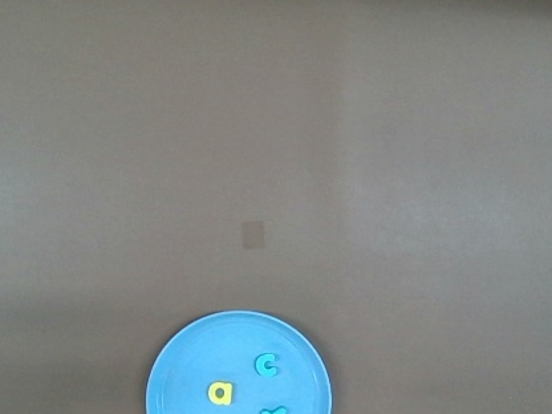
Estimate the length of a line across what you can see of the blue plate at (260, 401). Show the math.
Actual size ≈ 20.2 cm
Edge pixels: (145, 401), (332, 401)
Apparent size = 332 − 145 = 187 px
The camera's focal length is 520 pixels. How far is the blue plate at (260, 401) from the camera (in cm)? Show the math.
Depth = focal length × actual size ÷ apparent size = 520 × 20.2 ÷ 187 = 56.2 cm
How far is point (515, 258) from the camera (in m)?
0.57
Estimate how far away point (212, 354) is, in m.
0.56
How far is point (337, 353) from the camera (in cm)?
57.1
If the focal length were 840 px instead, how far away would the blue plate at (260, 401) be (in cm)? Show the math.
Depth = focal length × actual size ÷ apparent size = 840 × 20.2 ÷ 187 = 90.7 cm
